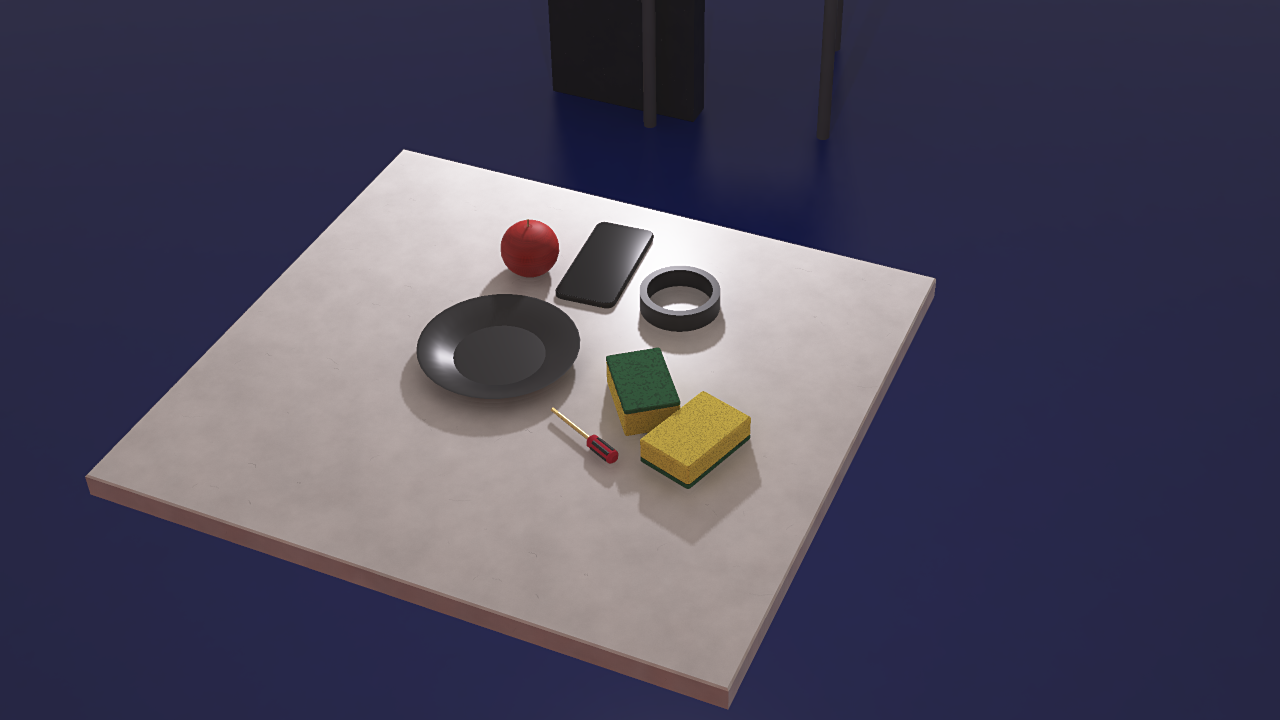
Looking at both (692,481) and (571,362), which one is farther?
(571,362)

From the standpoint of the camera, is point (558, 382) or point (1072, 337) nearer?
point (558, 382)

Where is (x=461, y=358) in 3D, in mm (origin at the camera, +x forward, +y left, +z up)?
(1920, 199, 2)

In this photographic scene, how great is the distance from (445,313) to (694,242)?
1.071 ft

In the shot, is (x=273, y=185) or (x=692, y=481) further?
(x=273, y=185)

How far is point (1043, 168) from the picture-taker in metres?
3.640

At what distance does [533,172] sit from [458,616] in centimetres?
209.3

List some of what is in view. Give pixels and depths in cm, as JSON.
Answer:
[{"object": "screwdriver", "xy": [593, 441], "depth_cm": 179.6}, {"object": "sponge", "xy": [641, 389], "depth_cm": 182.4}]

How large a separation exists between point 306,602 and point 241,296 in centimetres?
82.9

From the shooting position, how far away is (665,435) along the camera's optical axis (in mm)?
1778

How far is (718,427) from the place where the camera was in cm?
178.6

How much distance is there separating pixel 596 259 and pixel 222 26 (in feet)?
7.921

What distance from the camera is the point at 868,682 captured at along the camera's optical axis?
260.0cm

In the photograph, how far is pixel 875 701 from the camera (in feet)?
8.441

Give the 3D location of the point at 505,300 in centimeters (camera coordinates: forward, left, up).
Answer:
(197.8, 15.4, 6.8)

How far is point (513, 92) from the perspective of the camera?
3905mm

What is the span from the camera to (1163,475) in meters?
2.930

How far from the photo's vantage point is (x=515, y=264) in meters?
2.004
